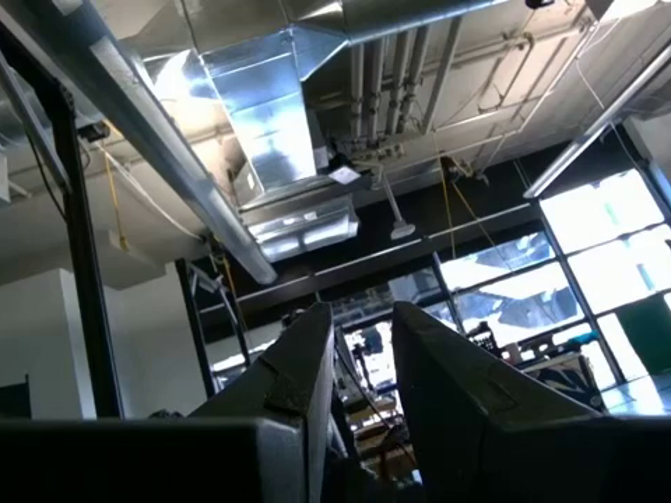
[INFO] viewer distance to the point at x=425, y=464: 3.3 inches
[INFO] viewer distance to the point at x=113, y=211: 120.4 inches
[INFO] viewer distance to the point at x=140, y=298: 149.6 inches
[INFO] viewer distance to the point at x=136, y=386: 140.0 inches
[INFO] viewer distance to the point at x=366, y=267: 169.7 inches
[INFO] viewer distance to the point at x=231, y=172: 123.5 inches
